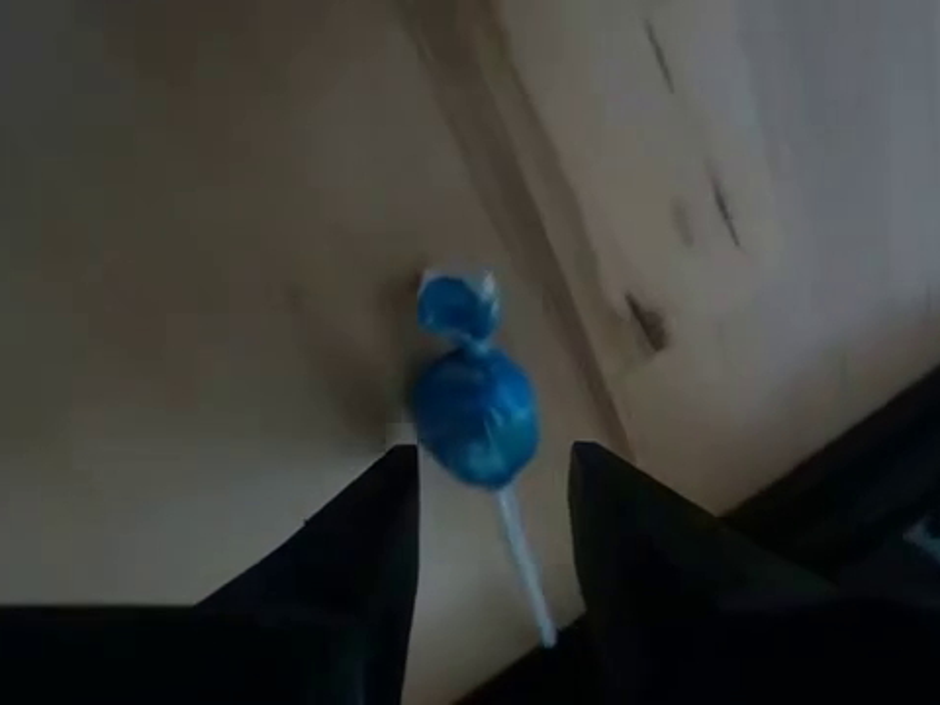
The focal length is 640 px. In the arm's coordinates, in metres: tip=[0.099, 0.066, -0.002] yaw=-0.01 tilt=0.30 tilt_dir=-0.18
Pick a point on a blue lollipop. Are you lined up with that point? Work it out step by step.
Blue lollipop: pixel (470, 398)
Going straight down, the gripper lands at: (483, 463)
Offset right in the image ≈ -0.002 m
Offset up in the image ≈ 0.012 m
Image right, in the arm's axes = (cos(yaw), sin(yaw)) = (cos(-0.01), sin(-0.01)) = (1.000, -0.010)
Image up, in the arm's axes = (-sin(yaw), cos(yaw)) = (0.010, 1.000)
Move = offset right * image right + offset up * image up = -0.002 * (1.000, -0.010) + 0.012 * (0.010, 1.000) = (-0.002, 0.012) m
Target = tip + move = (0.099, 0.066) + (-0.002, 0.012) = (0.097, 0.078) m
Length of the move = sqrt((-0.002)^2 + 0.012^2) = 0.012 m
Lined up (within 0.02 m)? 0.012 < 0.02, so yes
